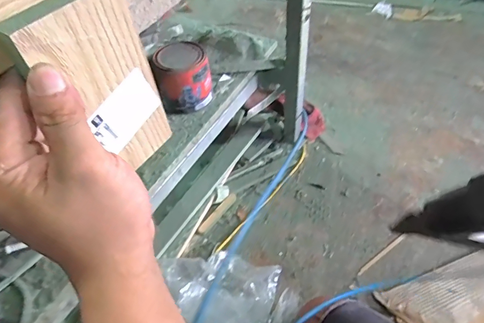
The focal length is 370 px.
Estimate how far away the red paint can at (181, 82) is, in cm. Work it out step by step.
Edge pixels: (181, 41), (181, 113)
True size ≈ 15.5 cm
Size in pixels = 113 - 41 = 72 px
Distance from the camera = focal length * true size / size in pixels = 370 * 15.5 / 72 = 79.7 cm
